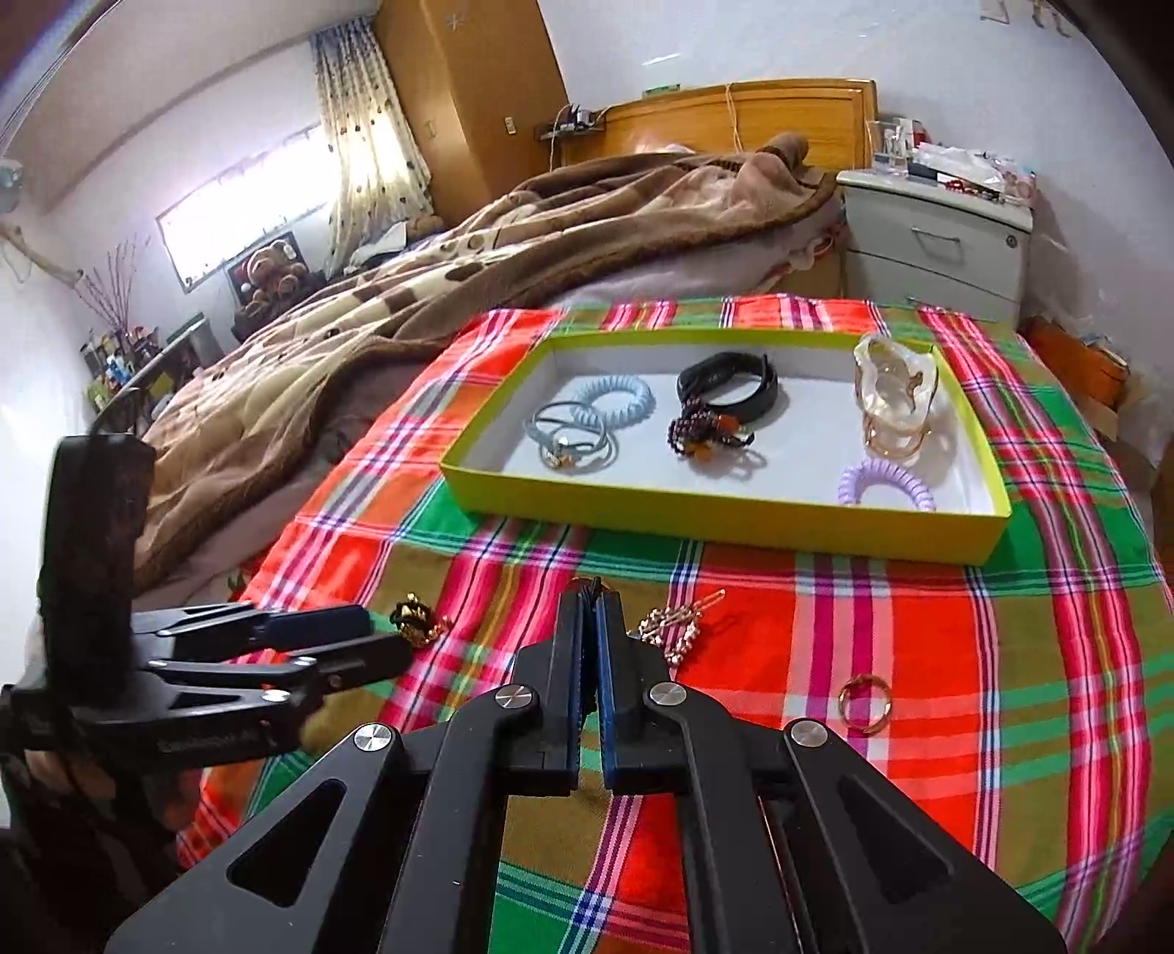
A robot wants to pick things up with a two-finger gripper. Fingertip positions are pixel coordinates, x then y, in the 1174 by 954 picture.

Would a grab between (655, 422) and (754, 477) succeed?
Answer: Yes

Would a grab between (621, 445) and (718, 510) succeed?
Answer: No

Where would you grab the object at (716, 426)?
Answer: [[671, 416], [748, 475]]

